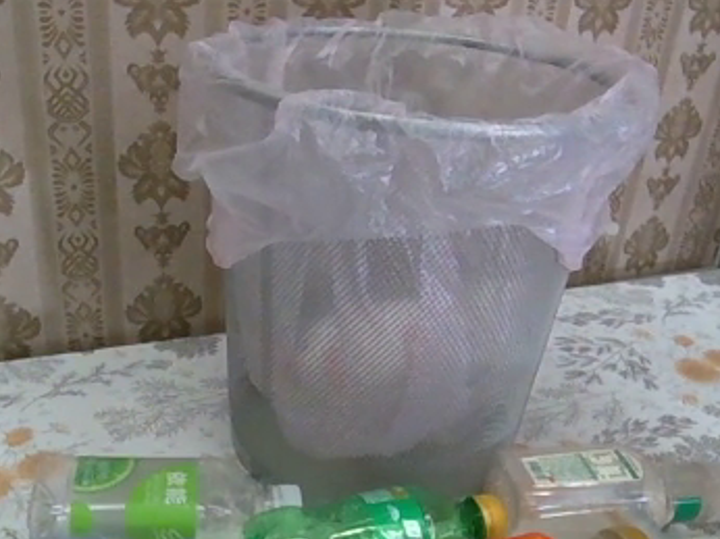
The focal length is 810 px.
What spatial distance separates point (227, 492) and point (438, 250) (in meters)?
0.195

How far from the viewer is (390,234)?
0.418 metres

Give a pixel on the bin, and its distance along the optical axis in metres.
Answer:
(392, 346), 0.466 metres

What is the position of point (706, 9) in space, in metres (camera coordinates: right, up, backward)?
(0.350, 0.263, -0.848)

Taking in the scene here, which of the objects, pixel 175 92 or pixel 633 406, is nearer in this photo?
pixel 175 92

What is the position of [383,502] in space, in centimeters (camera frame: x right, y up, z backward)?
(1.3, -13.5, -46.5)

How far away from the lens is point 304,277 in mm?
453

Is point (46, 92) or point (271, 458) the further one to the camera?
point (46, 92)

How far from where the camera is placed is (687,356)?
0.780m

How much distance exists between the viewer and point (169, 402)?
63.3cm

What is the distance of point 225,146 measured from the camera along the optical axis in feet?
1.424

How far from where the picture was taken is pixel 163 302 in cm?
71.8

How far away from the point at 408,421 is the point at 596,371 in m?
0.307

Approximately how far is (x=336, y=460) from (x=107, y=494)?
14.5 cm

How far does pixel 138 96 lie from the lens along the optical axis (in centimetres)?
63.2

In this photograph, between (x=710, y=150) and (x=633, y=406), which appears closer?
(x=633, y=406)

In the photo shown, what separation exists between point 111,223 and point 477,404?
0.346 metres

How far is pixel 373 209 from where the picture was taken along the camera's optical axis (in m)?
0.409
